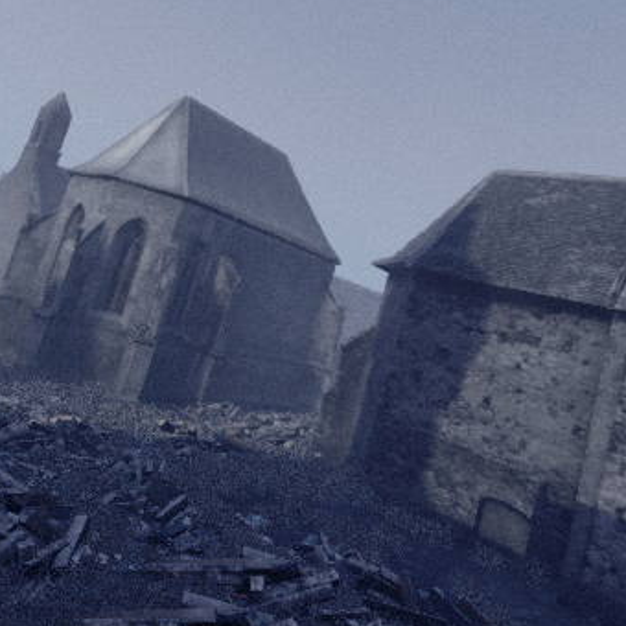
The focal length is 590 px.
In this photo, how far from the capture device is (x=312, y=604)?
1013 centimetres

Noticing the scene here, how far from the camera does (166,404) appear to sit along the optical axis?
911 inches

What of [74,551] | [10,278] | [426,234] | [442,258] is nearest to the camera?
[74,551]

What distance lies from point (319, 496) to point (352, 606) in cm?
635

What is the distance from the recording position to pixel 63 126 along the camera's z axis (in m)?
33.6

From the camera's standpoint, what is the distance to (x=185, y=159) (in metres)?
22.8

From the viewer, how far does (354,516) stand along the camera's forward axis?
1669 cm

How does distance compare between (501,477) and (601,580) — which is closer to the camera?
(601,580)

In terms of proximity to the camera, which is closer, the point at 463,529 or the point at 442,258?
the point at 463,529

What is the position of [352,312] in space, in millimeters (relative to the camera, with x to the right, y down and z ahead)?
(3702, -387, 55268)

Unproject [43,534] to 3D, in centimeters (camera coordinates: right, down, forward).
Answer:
(-408, 327, 977)

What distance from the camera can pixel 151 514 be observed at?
478 inches

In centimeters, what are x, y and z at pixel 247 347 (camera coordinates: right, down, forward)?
(-282, 130, 2623)

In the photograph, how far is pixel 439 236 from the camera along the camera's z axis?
19204 mm

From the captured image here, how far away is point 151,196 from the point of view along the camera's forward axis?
2164 centimetres

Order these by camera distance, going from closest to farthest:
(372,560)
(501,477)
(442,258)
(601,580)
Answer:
(372,560)
(601,580)
(501,477)
(442,258)

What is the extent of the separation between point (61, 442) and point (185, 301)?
9.64 meters

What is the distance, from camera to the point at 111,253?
21.6 m

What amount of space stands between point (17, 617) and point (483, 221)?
16022mm

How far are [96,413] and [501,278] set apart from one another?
12.5 metres

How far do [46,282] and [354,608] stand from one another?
56.6 ft

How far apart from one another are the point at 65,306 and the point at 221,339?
5.74 meters

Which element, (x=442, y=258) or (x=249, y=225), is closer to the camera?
(x=442, y=258)
